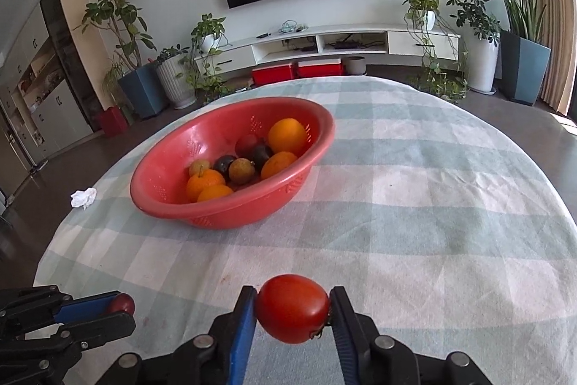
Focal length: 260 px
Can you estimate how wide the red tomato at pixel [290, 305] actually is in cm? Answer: roughly 3.2 centimetres
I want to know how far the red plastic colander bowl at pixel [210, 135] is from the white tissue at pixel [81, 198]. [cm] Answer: roughly 24.3 centimetres
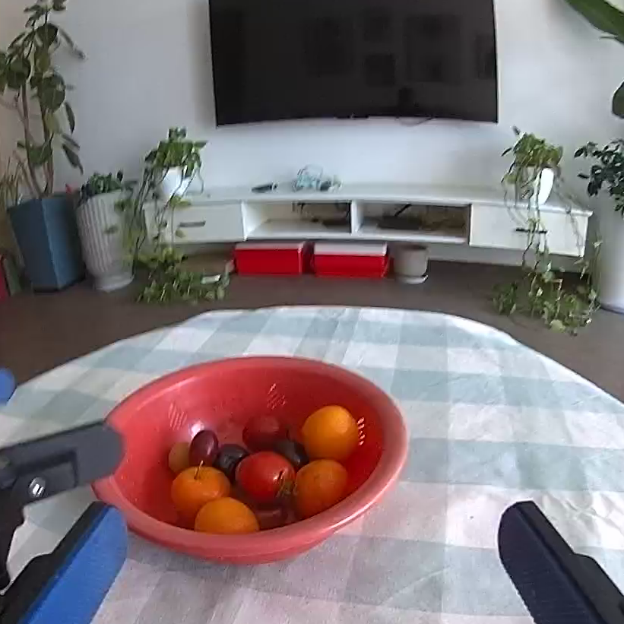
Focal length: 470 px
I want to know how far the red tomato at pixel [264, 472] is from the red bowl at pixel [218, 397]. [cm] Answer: roughly 10.8 centimetres
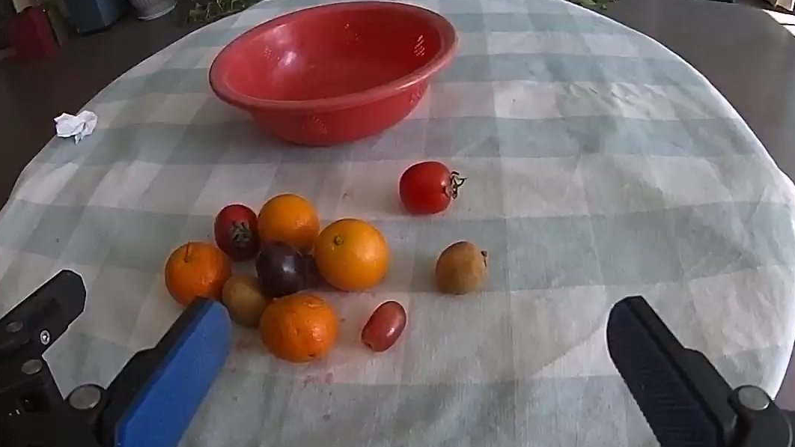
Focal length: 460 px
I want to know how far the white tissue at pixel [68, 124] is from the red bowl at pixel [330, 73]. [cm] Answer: roughly 28.0 centimetres
